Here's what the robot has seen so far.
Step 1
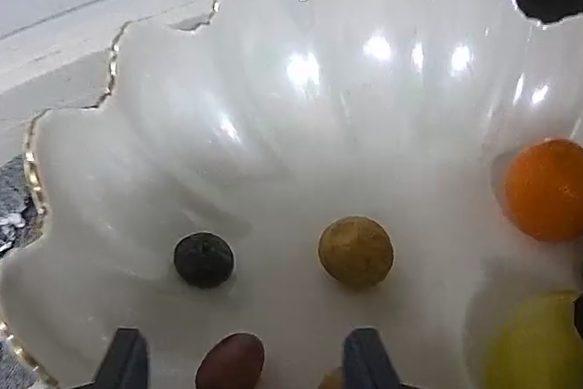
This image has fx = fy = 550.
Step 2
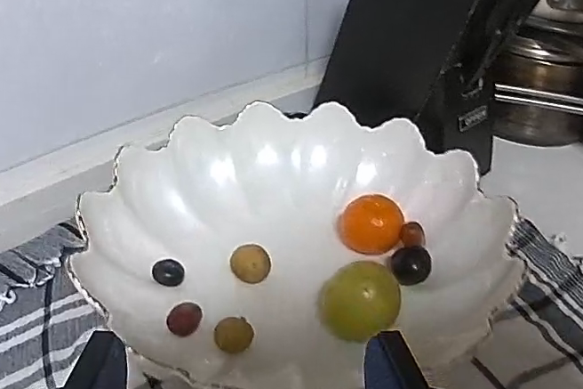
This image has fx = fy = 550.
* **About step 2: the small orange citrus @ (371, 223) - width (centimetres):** 4.7
